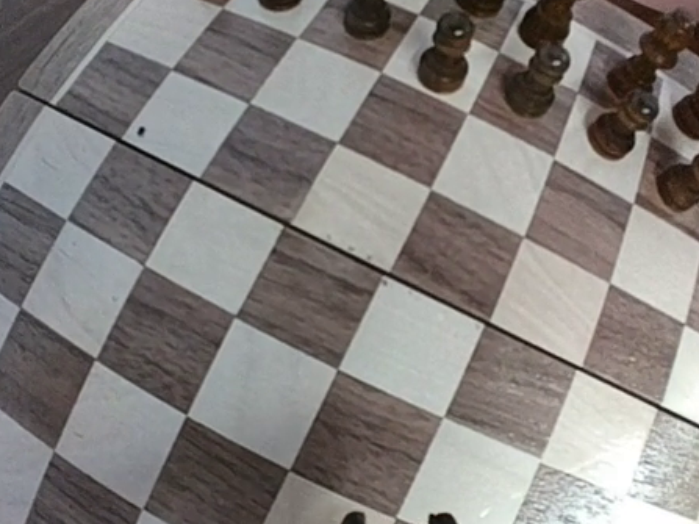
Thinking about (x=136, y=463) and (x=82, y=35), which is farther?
(x=82, y=35)

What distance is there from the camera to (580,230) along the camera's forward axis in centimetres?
14.9

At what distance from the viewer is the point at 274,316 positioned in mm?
139

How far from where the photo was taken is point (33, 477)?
125 mm

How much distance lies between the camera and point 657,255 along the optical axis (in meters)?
0.15

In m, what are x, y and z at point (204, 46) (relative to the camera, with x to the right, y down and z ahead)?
(-0.049, -0.071, 0.161)

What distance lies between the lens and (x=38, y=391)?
13.1cm

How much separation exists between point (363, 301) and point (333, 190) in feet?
0.11

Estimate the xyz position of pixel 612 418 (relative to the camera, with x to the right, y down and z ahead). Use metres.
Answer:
(0.075, 0.046, 0.134)

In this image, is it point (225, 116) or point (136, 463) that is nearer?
point (136, 463)

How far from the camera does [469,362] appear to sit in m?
0.14

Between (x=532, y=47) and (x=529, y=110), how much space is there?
30 millimetres

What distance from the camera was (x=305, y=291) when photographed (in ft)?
0.46

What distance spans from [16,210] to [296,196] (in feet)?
0.30

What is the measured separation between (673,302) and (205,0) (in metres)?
0.19

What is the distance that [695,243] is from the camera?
150 millimetres

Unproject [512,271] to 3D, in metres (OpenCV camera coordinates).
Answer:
(0.046, 0.003, 0.145)

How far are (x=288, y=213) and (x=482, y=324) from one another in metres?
0.06

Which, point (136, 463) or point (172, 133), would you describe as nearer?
point (136, 463)

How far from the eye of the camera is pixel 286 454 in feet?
0.43

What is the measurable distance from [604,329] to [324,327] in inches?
3.20
